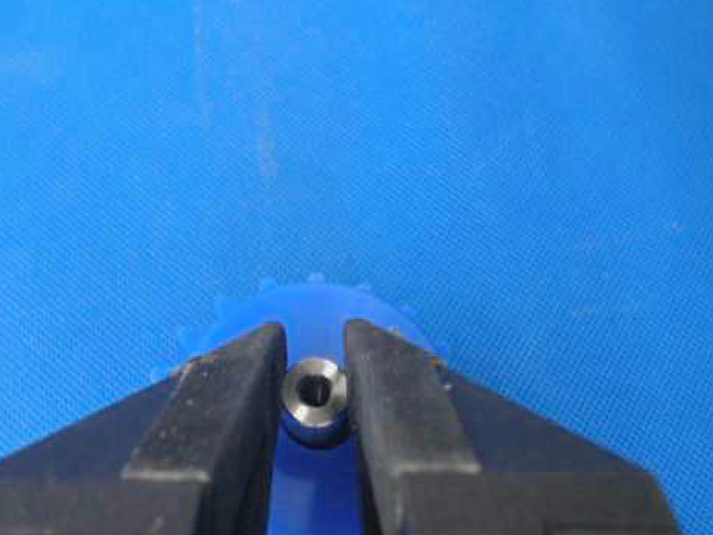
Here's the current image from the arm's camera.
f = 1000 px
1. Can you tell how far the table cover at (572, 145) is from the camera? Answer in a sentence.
From where the picture was taken, the table cover at (572, 145) is about 0.253 m away.
